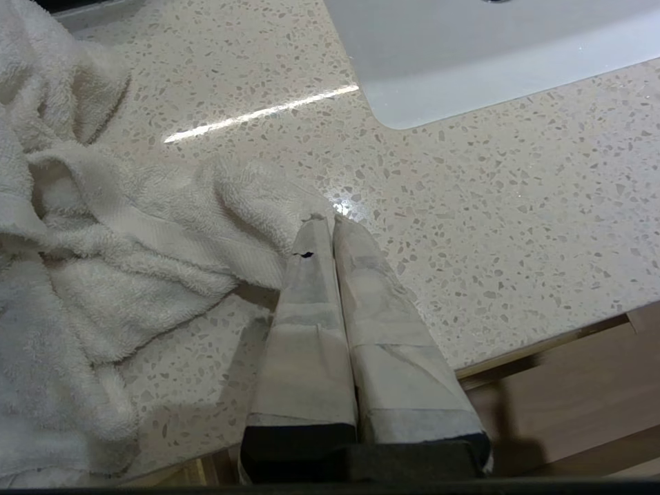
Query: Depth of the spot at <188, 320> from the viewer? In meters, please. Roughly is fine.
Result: 0.21 meters.
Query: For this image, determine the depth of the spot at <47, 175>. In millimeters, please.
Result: 184 millimeters.
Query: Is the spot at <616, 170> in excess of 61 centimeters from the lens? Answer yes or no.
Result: No.
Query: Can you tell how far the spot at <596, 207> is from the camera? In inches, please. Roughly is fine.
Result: 10 inches.
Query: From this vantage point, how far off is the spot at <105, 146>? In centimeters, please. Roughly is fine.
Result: 23 centimeters.
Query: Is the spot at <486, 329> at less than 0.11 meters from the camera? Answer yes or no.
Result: No.
